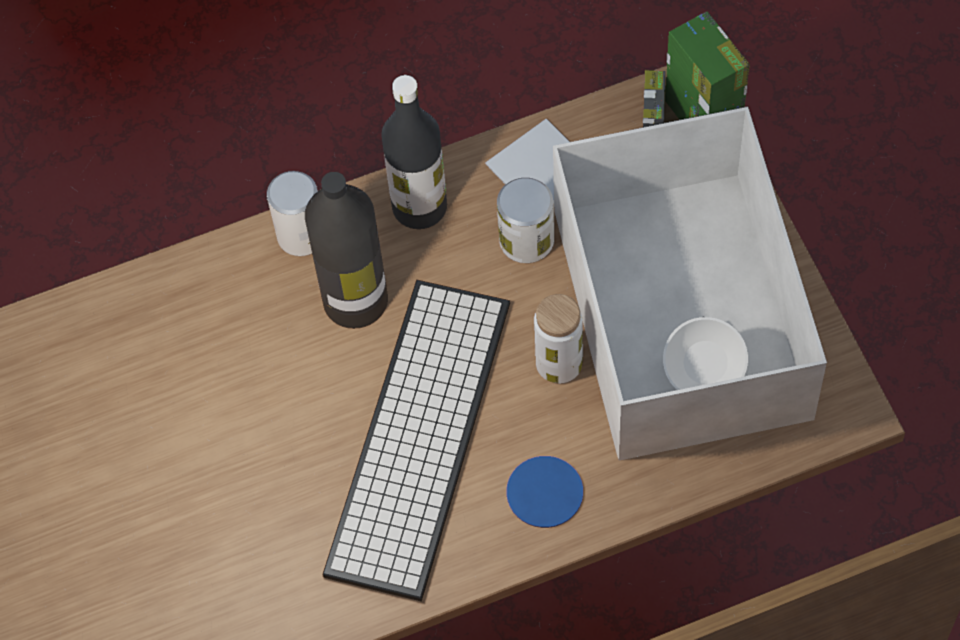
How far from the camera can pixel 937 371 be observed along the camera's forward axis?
3.965 metres

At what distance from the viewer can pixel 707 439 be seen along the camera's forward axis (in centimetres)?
300.5

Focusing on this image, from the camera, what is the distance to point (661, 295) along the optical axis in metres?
3.109

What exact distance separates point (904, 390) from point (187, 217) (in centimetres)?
129.4

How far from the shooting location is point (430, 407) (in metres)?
3.035

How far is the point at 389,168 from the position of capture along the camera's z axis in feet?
10.035

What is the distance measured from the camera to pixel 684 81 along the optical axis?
313.9 centimetres

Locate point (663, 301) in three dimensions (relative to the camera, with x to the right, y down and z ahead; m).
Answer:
(0.244, -0.025, 3.105)

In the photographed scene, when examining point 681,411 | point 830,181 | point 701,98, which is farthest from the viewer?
point 830,181

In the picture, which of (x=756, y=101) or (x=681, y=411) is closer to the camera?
(x=681, y=411)

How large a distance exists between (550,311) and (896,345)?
4.010 ft

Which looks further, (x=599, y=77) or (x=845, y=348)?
(x=599, y=77)

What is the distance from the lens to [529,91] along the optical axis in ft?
13.948

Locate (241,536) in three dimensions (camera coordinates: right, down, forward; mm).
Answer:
(-305, 276, 2979)

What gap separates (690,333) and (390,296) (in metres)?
0.411

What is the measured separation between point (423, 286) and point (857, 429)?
0.601 m

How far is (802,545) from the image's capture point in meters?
3.832
